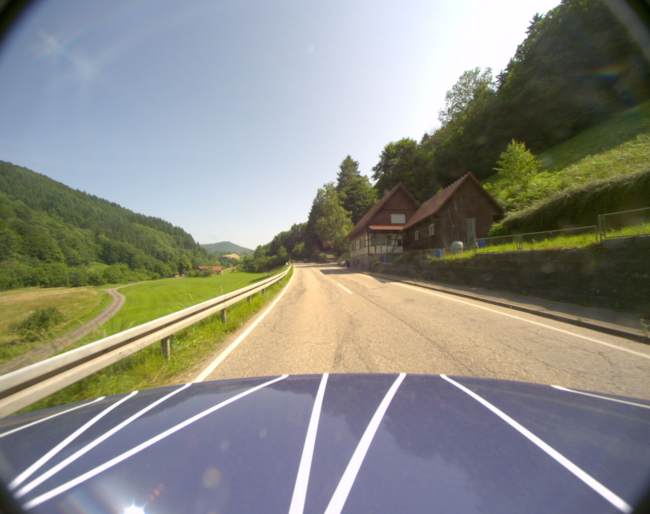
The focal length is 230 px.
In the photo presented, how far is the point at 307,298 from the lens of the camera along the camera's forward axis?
972cm

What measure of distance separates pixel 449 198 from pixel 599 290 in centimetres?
939

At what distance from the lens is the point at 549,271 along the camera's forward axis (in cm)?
690

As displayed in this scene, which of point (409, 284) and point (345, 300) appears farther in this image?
point (409, 284)

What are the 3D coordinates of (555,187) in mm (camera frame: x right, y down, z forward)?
(12797, -4007, 12750)

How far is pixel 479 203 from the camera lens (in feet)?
46.5

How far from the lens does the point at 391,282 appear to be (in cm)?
1405

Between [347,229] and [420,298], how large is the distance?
5316 cm

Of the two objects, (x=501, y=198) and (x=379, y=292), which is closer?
(x=379, y=292)

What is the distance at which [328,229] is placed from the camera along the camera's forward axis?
63.6m

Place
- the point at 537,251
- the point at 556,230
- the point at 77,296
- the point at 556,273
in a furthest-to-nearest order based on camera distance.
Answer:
the point at 77,296 > the point at 556,230 > the point at 537,251 > the point at 556,273

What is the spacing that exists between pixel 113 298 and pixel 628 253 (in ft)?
321

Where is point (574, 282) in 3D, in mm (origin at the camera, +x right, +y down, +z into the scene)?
(6726, 635, 6179)

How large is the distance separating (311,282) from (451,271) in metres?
8.83

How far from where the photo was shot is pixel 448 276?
11276 millimetres

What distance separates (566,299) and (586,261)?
1115 millimetres

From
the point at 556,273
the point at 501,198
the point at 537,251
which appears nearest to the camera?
the point at 556,273

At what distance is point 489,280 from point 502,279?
0.54 meters

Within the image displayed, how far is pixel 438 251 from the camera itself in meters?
12.4

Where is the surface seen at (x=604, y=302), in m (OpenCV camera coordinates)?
(6.70, 1.03, 5.50)

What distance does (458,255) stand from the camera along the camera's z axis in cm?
1089

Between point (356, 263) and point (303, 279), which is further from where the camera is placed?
point (356, 263)

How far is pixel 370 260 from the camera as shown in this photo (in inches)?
904
